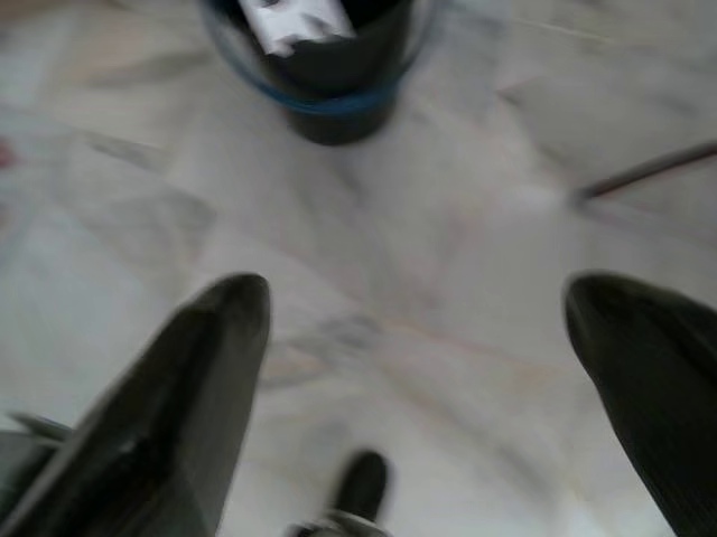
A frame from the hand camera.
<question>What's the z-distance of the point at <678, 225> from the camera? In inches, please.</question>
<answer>31.7 inches</answer>
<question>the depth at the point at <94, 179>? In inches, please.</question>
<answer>33.1 inches</answer>
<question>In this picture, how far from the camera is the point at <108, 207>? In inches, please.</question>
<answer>32.6 inches</answer>
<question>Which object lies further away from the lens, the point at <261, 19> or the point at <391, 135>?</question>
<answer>the point at <391, 135></answer>
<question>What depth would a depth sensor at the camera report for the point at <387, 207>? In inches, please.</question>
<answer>31.8 inches</answer>
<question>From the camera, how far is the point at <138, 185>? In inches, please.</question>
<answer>32.8 inches</answer>
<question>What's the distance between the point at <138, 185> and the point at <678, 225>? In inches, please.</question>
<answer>38.5 inches</answer>
